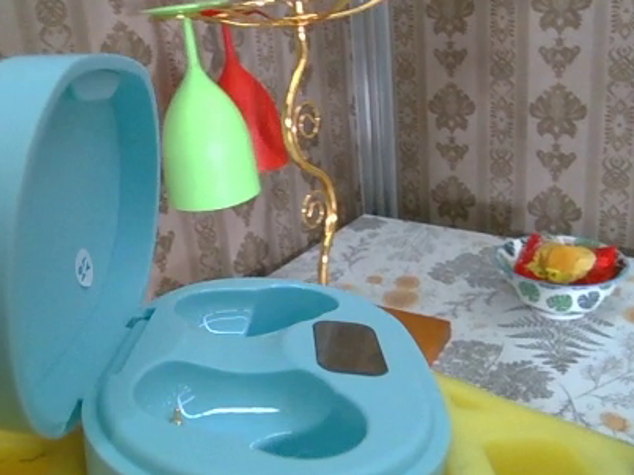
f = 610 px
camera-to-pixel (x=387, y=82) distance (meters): 0.915
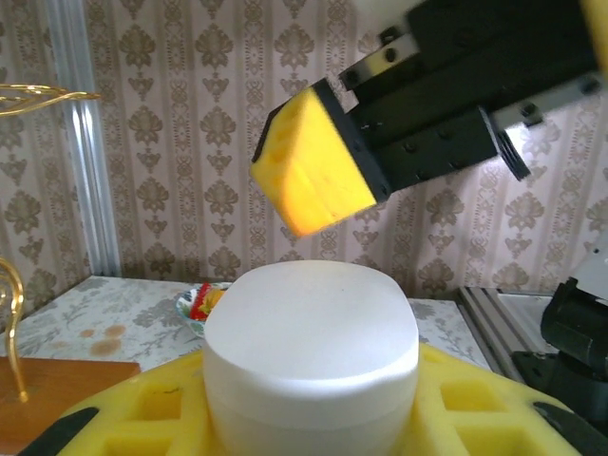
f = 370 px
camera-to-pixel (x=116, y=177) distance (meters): 0.735
